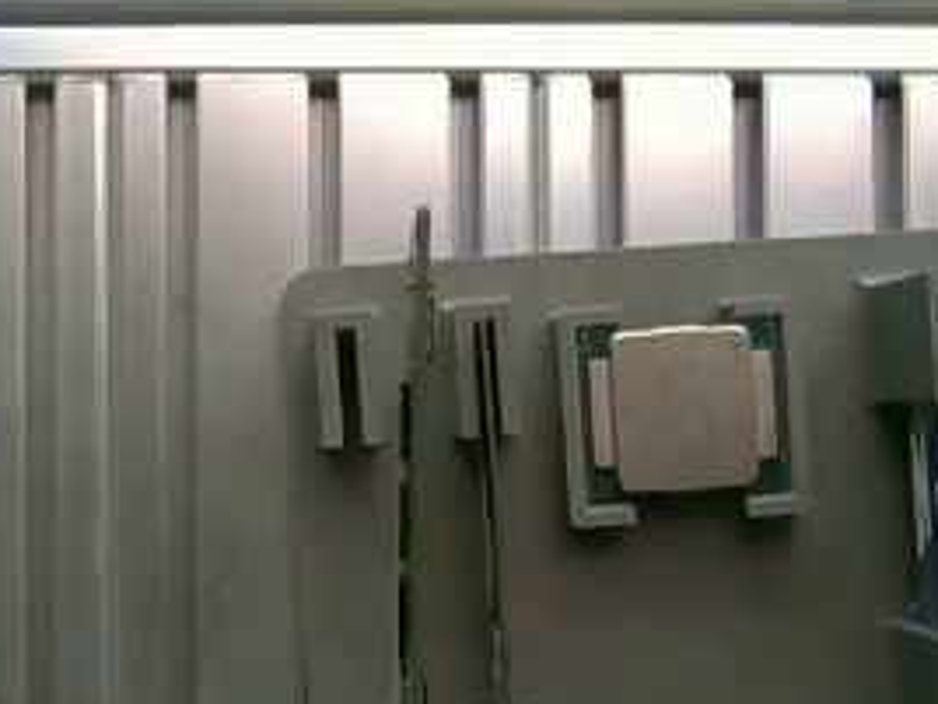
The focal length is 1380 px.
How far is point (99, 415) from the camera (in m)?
0.386
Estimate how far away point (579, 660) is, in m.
0.378
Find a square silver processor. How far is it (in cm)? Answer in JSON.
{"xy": [687, 425], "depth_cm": 36.6}
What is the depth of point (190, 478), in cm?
38.5
